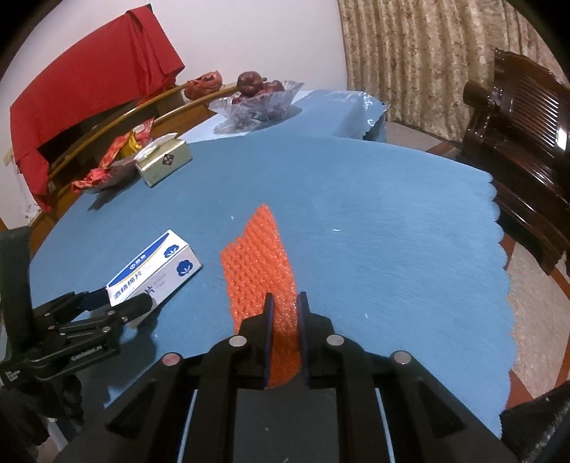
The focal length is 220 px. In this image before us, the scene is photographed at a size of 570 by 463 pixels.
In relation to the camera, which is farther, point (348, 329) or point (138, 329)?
point (138, 329)

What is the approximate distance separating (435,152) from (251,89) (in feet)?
4.738

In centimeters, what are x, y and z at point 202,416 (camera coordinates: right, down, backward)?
(-2.2, 4.6, -4.1)

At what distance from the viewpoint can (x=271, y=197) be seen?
275 mm

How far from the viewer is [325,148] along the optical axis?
12.69 inches

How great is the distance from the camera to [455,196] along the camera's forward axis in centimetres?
20.8

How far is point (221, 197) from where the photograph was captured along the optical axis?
11.86 inches

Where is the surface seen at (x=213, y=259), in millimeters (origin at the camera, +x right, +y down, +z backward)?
(-76, 17, -223)

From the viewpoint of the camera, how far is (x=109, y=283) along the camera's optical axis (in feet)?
0.574

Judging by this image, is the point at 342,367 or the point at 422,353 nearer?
the point at 342,367

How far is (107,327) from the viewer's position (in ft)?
0.356

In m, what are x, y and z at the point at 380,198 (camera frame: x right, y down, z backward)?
(0.110, -0.051, -0.232)

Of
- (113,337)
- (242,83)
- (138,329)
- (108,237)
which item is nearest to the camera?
(113,337)

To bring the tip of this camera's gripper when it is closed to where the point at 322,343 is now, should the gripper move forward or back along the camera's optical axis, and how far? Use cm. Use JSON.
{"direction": "back", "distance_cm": 5.0}

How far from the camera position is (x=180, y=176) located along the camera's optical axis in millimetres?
394

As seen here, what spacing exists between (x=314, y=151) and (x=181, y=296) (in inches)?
10.97

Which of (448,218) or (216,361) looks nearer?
(216,361)

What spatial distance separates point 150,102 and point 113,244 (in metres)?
0.998

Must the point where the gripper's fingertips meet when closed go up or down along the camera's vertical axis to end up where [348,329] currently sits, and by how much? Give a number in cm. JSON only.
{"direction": "down", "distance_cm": 2.8}

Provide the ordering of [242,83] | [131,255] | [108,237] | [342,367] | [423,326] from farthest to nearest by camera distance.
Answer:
1. [242,83]
2. [108,237]
3. [131,255]
4. [423,326]
5. [342,367]

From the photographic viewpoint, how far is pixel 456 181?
220mm

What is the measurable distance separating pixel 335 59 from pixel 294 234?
2.387 metres

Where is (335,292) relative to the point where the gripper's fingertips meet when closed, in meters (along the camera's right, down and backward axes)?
(0.039, 0.004, -0.043)

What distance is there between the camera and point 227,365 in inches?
2.46

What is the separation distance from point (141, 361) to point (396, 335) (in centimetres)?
22.4

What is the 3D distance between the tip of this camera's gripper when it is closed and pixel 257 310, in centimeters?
1.8

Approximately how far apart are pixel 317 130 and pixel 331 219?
29.2cm
